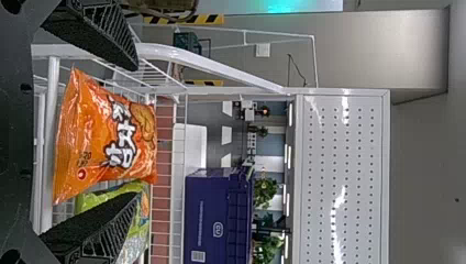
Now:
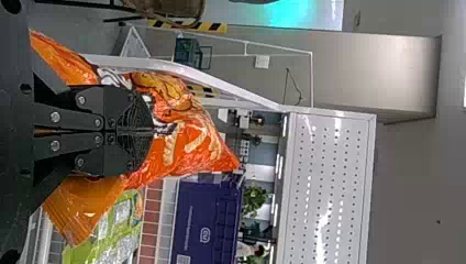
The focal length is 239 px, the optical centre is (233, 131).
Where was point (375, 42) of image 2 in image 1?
[379, 19]
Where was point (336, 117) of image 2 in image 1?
[346, 95]
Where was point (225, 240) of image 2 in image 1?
[239, 233]
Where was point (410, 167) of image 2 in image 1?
[423, 147]
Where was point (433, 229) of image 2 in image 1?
[452, 208]
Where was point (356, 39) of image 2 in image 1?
[359, 18]
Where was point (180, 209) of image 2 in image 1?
[190, 205]
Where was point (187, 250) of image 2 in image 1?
[201, 245]
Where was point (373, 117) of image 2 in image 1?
[386, 92]
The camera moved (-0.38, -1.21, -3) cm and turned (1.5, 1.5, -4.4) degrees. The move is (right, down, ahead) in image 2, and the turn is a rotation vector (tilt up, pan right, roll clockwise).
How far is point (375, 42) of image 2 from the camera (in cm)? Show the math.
In image 1: (379, 19)
Lens distortion: small
Corrected for the turn = (379, 19) rotated by (-1.5, -1.5, 4.4) degrees = (377, 39)
Parallax in y = 39 − 42 = -3 px, too small to triangulate
Depth ≈ 213.3 cm
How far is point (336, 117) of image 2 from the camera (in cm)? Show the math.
In image 1: (346, 95)
Lens distortion: small
Corrected for the turn = (346, 95) rotated by (-1.5, -1.5, 4.4) degrees = (340, 110)
Parallax in y = 110 − 117 = -7 px, too small to triangulate
Depth ≈ 53.7 cm
